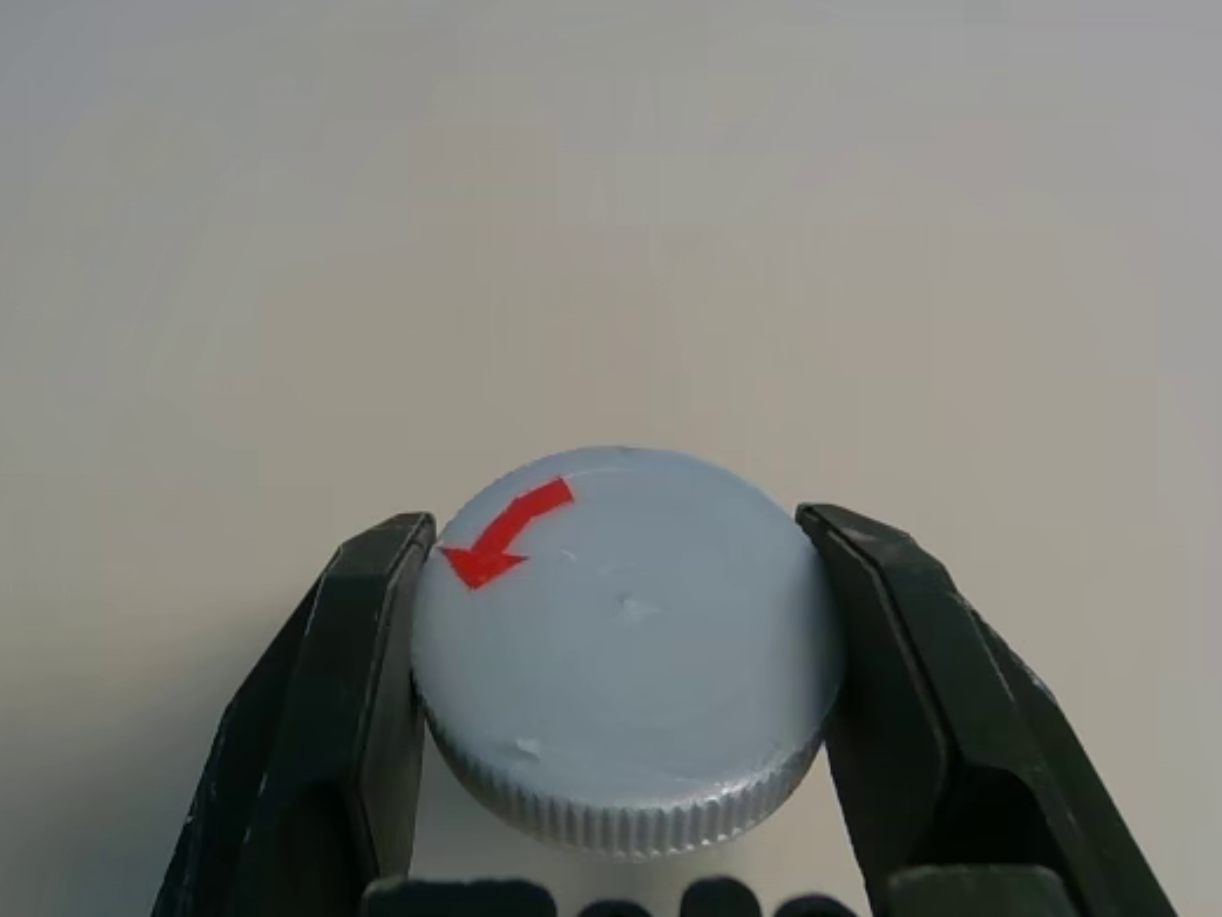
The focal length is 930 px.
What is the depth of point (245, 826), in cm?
7.6
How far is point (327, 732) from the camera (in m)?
0.083
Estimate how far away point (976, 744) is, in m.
0.080
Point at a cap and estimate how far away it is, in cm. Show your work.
Location: (625, 632)
Edge pixels: (413, 651), (838, 651)
Apparent size = 838 − 413 = 425 px
Physical size ≈ 4.9 cm
Depth = focal length × physical size ÷ apparent size = 930 × 4.9 ÷ 425 = 10.7 cm
